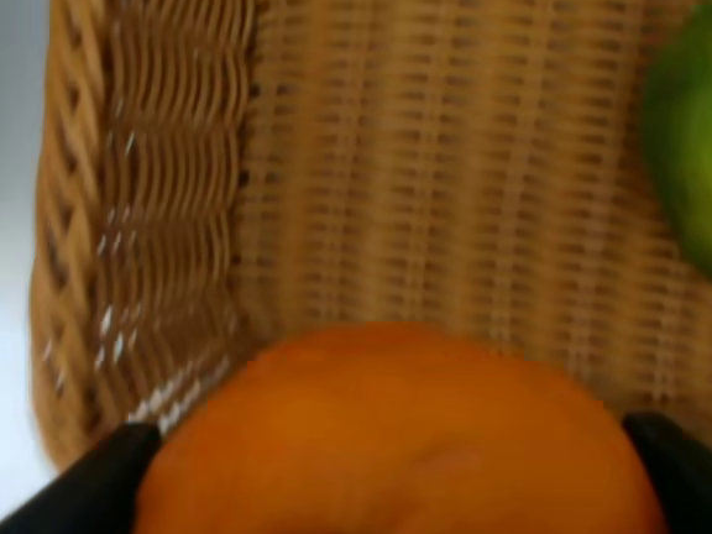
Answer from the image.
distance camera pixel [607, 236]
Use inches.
roughly 8.4 in
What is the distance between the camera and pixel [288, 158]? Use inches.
roughly 8.6 in
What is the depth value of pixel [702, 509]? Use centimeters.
roughly 9.8 cm
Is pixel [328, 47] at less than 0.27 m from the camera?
yes
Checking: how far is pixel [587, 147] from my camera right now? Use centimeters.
roughly 21.2 cm
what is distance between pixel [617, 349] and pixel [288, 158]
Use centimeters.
roughly 11.1 cm
